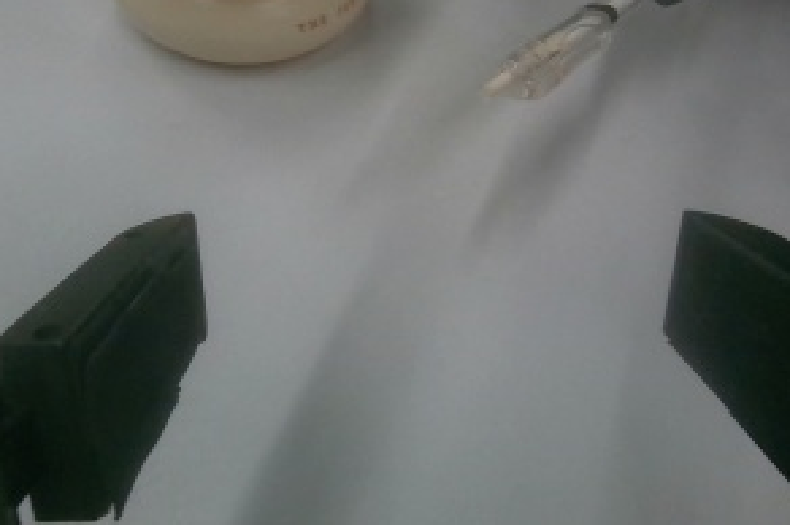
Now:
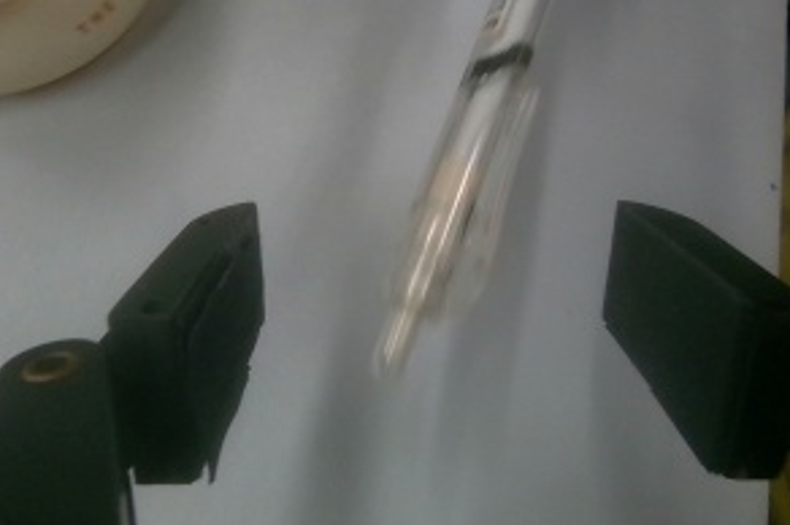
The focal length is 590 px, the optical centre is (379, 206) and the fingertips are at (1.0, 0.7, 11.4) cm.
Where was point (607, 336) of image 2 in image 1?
[670, 353]
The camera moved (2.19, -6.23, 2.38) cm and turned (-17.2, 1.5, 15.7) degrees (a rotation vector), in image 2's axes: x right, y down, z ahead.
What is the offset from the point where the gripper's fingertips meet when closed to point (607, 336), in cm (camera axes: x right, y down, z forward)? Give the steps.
Same point in image 1: (670, 353)
Lens distortion: small
Corrected for the turn = (670, 353) rotated by (17.2, -1.5, -15.7) degrees = (653, 95)
Disparity in y = 95 - 336 = -241 px
Pixels from centre = 95 - 206 = -111 px
Depth = (focal length · move down - pixels from centre · move ahead) / disparity = (590 · (-6.23) - (-111) · 2.38) / (-241) = (-3675.7 - (-264.18)) / (-241) = -3411.52 / (-241) = 14.2 cm
Right of the camera = (x - centre x) · depth / focal length = (607 - 379) · 14.2 / 590 = 5.5 cm
Down from the camera = (y - centre y) · depth / focal length = (336 - 206) · 14.2 / 590 = 3.1 cm
From the fingertips = (right, down, depth) - fingertips = (5.5, 3.1, 14.2) - (1.0, 0.7, 11.4) = (4.5, 2.4, 2.8) cm
Would closing now pinch that exact spot? no
